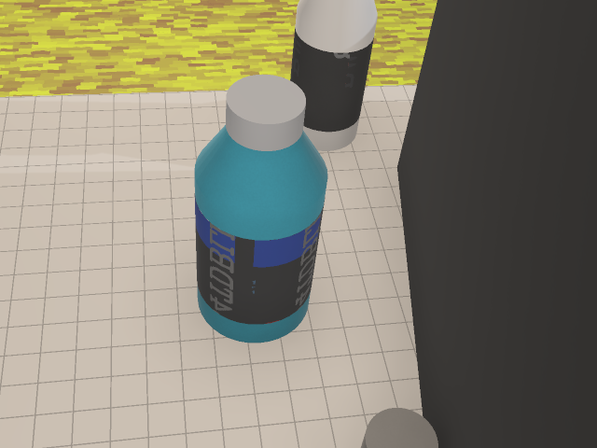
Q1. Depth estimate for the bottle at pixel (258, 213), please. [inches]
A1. 11.5 in

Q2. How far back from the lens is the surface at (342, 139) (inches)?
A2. 17.6 in

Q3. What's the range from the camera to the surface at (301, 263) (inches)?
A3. 12.7 in

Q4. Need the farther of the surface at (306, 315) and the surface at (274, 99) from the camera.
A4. The surface at (306, 315)

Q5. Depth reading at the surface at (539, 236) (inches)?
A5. 8.2 in

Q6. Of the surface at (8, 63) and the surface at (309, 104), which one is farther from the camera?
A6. The surface at (8, 63)

